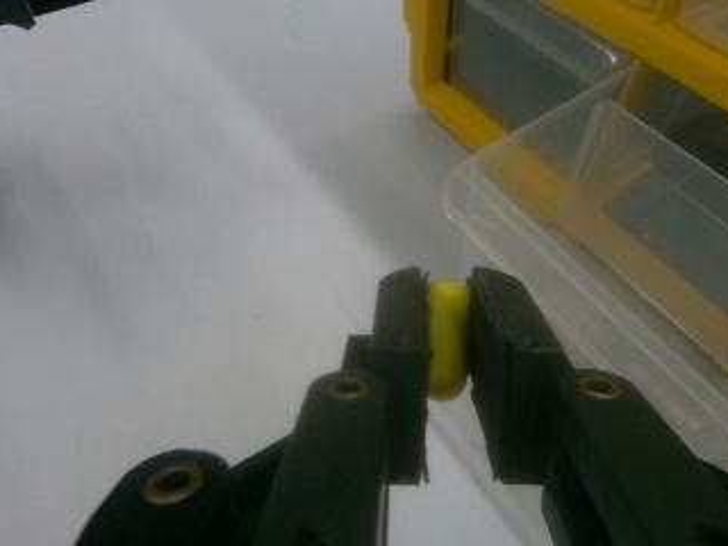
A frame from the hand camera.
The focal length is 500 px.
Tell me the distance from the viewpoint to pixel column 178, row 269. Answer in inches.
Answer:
10.7 in
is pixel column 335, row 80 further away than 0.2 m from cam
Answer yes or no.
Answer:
yes
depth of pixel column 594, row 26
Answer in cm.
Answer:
18.9 cm
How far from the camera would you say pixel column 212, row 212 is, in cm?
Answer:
29.3 cm
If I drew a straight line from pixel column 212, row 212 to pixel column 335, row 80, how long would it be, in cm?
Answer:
13.6 cm
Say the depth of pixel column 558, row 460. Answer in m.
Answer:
0.066 m
